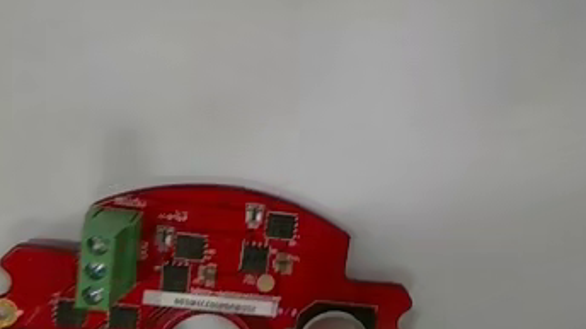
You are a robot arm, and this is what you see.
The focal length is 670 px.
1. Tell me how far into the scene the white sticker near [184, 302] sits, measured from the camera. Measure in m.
Its depth is about 0.138 m.
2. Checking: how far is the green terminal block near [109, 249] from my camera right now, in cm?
I'd estimate 12.3 cm.
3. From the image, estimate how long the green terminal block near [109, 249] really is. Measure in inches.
0.8 in or so.
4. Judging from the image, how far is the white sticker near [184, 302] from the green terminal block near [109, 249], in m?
I'd say 0.023 m.
